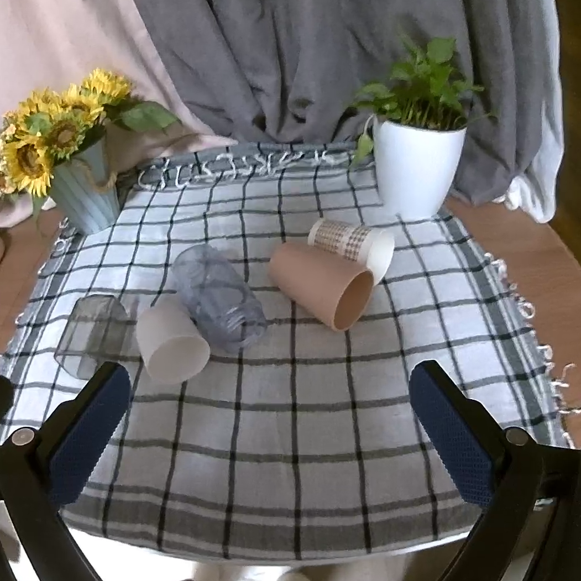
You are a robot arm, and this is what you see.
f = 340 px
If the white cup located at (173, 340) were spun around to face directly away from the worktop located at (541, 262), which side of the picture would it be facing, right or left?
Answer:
left
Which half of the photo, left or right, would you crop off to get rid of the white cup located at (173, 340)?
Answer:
left
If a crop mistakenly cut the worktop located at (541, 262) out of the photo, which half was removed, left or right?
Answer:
right
